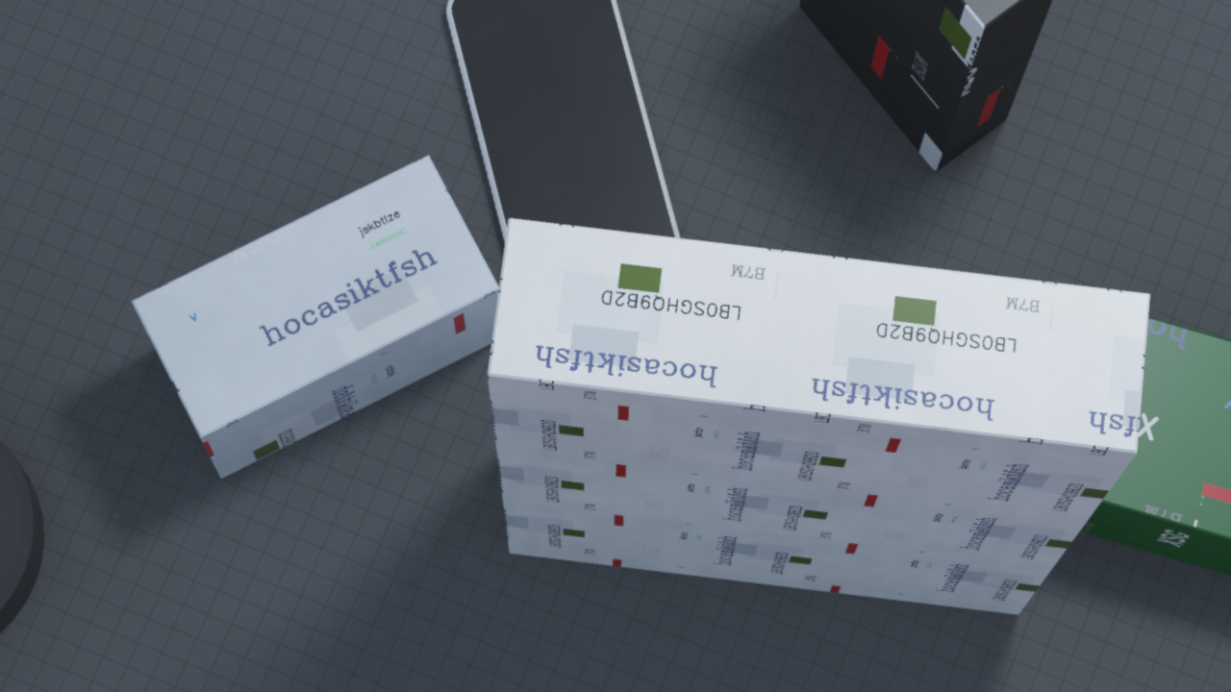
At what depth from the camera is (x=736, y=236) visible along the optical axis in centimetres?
137.0

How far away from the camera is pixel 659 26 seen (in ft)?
4.571

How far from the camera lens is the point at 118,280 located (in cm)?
136.4

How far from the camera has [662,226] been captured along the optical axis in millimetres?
1363

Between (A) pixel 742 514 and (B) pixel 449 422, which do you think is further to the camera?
(B) pixel 449 422

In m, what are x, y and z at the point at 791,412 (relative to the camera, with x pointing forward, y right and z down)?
(1.046, 0.055, 0.021)

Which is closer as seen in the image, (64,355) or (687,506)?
(687,506)

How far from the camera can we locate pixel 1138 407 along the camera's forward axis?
3.431 feet

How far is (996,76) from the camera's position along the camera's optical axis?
1.295m

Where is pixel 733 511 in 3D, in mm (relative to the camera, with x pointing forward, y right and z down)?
(1204, 43, 60)

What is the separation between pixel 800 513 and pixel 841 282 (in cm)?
16.0

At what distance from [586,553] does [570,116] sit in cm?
18.7

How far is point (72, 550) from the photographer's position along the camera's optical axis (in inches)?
52.58

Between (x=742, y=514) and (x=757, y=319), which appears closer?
(x=757, y=319)

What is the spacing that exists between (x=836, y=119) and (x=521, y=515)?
0.785 ft

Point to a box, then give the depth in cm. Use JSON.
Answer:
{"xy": [323, 316], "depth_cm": 128.2}

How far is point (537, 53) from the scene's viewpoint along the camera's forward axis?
1.381m
